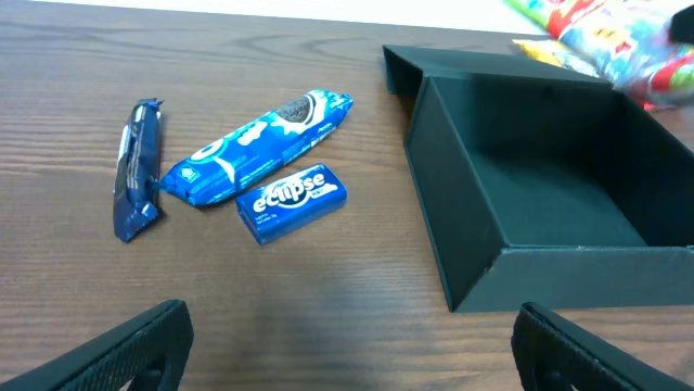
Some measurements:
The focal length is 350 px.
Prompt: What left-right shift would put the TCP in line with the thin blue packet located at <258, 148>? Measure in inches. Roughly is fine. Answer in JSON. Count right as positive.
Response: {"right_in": -3}

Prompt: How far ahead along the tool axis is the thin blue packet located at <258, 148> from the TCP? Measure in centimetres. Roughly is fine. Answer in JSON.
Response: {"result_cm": 20}

